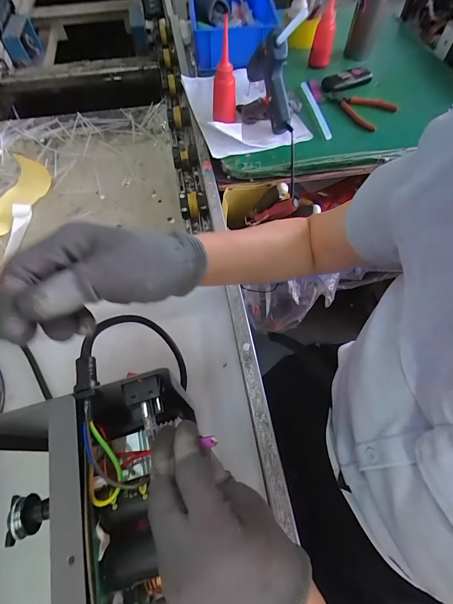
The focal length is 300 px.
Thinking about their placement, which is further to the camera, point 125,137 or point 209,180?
point 125,137

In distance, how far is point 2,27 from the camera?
39.53 inches

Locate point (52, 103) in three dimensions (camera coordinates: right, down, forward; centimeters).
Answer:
(-65.3, -74.6, 113.3)

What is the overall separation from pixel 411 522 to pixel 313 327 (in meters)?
1.163

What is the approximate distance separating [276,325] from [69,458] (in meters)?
0.809

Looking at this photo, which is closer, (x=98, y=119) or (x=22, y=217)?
(x=22, y=217)

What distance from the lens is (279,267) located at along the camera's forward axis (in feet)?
1.116

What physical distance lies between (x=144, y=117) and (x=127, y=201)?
0.312 meters

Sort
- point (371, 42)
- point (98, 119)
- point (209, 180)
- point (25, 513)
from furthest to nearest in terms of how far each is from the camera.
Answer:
point (98, 119) > point (371, 42) > point (209, 180) > point (25, 513)

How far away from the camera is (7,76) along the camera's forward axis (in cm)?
101.7

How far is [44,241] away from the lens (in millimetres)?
189

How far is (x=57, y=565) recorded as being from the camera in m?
0.177

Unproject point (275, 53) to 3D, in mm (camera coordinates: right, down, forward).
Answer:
(87, -443, 537)

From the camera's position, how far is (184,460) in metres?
0.191

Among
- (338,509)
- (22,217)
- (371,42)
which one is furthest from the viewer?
(371,42)

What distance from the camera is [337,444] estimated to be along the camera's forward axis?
0.350m

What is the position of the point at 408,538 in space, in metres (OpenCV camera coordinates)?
(0.129, 0.167, 0.213)

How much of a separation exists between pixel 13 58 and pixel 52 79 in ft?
0.457

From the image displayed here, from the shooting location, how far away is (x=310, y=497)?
38.1 cm

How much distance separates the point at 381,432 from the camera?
0.807 ft

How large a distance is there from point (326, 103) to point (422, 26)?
2.046ft

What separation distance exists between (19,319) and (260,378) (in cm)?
29.6

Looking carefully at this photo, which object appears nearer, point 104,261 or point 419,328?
point 104,261
